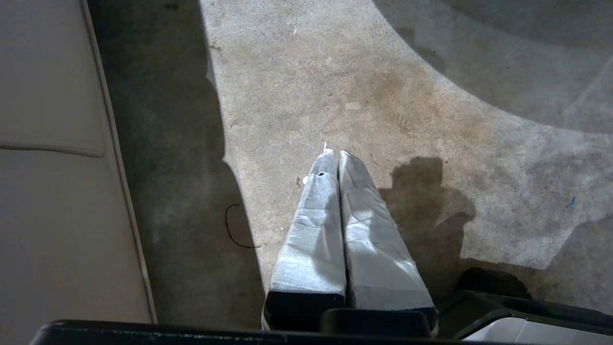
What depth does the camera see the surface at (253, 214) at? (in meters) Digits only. 0.585
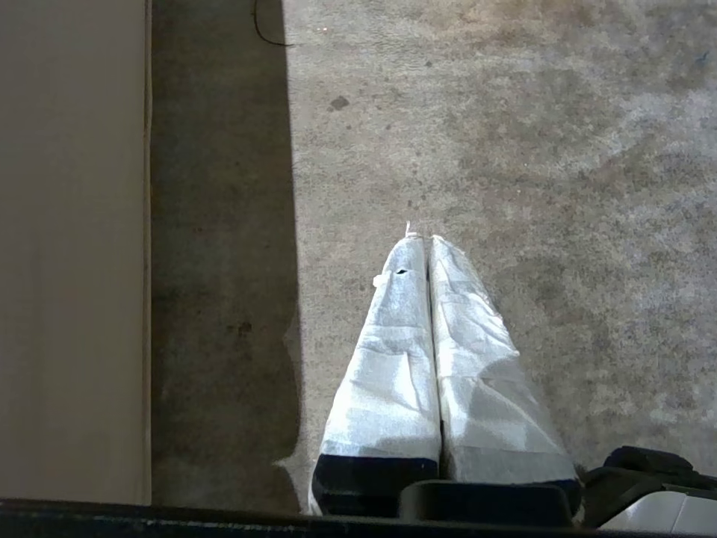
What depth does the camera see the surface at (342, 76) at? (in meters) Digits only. 0.696
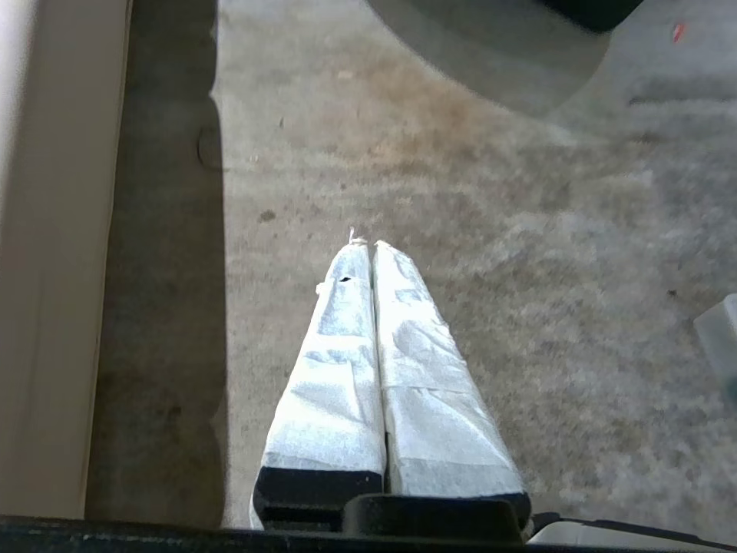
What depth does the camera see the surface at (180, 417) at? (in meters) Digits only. 0.651
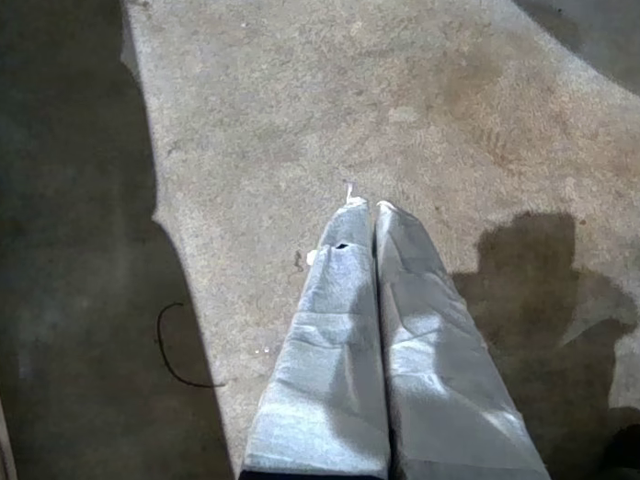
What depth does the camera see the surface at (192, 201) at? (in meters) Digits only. 0.582
